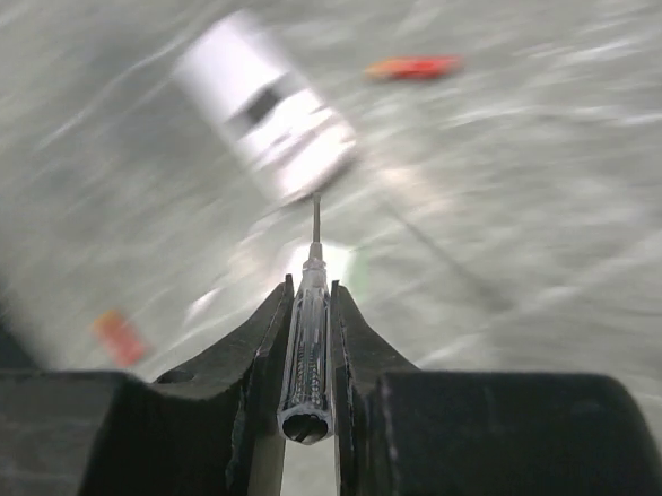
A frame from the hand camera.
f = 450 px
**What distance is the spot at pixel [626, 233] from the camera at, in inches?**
9.0 in

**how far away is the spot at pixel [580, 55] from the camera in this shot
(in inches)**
9.6 in

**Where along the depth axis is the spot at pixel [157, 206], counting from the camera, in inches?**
12.3 in

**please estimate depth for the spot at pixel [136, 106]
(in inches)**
12.9 in

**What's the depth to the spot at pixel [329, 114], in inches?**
11.1 in

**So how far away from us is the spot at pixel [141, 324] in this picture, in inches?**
12.1 in

